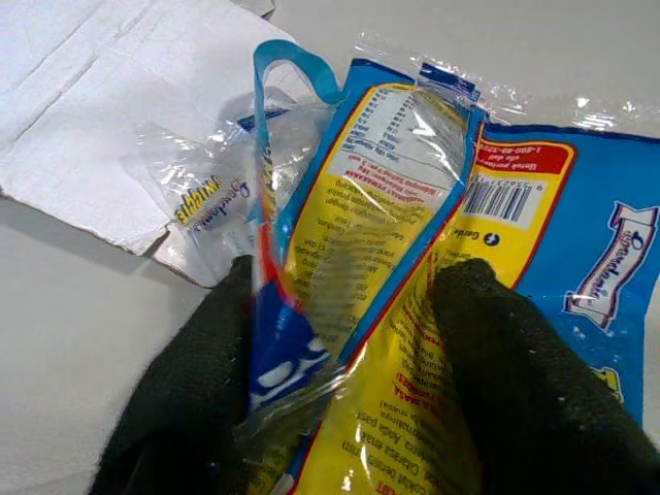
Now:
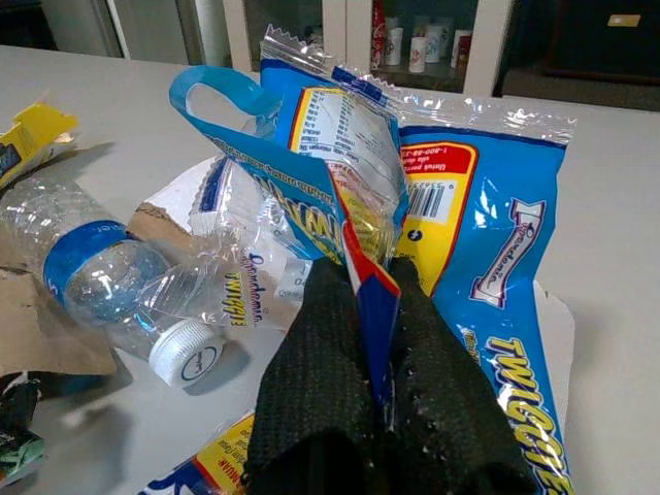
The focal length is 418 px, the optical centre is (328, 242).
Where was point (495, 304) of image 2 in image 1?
moved
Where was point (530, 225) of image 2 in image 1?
moved
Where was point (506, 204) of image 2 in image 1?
moved
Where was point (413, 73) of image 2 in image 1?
out of view
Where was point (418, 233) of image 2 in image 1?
moved
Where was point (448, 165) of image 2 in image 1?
moved
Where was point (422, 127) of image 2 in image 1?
moved
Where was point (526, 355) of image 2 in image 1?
moved
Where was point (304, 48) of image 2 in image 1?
moved
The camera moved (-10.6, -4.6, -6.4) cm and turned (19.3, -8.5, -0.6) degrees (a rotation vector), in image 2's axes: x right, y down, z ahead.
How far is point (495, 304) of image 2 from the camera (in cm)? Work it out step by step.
Match in image 1: it moved, so can't triangulate
Depth ≈ 11.9 cm
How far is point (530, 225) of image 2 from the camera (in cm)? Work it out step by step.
Match in image 1: it moved, so can't triangulate
Depth ≈ 11.9 cm
